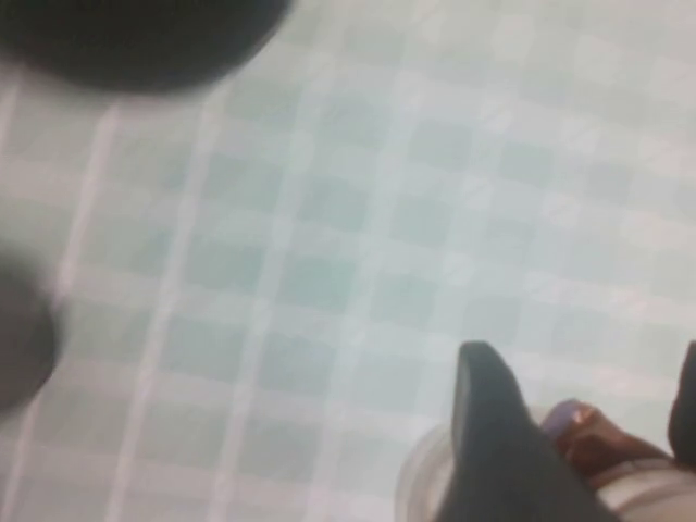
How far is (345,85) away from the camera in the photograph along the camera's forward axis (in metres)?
0.347

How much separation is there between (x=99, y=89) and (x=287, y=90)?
0.094 m

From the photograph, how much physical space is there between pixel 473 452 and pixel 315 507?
0.270 metres

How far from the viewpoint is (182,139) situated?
0.337 m

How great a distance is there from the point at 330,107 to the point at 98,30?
0.122 meters

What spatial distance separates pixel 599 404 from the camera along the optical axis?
0.352 meters

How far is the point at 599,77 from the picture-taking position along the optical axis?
36.0cm

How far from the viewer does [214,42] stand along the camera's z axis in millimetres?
339

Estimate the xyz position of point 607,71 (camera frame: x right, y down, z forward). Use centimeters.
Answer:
(14.1, -11.0, 36.0)

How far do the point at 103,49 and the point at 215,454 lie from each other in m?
0.210

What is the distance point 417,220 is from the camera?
0.347 metres

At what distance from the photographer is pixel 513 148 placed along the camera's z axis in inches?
13.95

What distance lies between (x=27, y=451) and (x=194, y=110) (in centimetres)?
18.6

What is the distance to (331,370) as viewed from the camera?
1.107 ft

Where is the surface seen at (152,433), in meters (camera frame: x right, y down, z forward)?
(-0.095, 0.078, 0.325)

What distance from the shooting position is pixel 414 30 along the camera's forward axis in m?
0.351

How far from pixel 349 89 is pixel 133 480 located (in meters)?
0.224

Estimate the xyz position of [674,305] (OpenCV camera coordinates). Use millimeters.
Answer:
(177, 16, 359)
